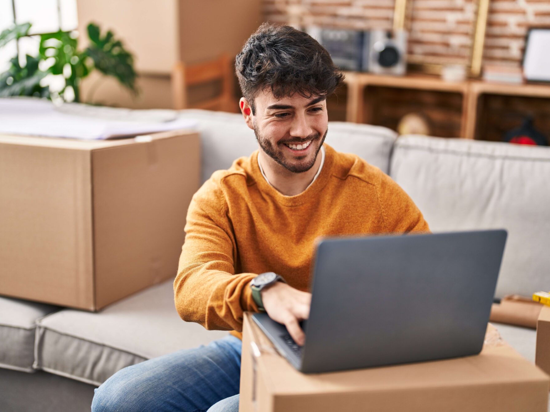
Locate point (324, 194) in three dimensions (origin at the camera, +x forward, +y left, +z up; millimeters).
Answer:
(1148, -102, 24)

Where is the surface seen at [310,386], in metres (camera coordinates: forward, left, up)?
(0.64, -0.04, -0.21)

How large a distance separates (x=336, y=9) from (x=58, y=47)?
5.78 ft

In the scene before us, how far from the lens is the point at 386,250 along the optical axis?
633mm

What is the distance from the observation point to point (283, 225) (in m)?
1.14

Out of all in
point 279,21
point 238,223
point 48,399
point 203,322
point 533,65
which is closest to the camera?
point 203,322

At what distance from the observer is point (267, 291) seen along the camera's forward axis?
810mm

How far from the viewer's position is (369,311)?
658 mm

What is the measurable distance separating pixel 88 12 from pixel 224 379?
8.74 feet

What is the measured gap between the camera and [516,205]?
4.84 feet

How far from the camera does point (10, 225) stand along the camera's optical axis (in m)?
1.48

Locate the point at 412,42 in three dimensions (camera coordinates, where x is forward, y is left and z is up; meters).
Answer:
(3.36, -0.83, 0.99)

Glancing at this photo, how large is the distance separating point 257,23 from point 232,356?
292 centimetres

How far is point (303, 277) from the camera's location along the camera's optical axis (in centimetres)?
112

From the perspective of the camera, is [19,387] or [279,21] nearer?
[19,387]

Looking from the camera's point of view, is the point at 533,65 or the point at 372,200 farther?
the point at 533,65

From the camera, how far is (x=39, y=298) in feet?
4.89

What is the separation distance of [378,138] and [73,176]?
85cm

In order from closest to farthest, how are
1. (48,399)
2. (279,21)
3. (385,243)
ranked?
(385,243) < (48,399) < (279,21)

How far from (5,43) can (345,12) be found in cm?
202

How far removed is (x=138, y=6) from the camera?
3075mm

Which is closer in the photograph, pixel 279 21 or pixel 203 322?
pixel 203 322

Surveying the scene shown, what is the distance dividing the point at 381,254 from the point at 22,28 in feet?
7.50
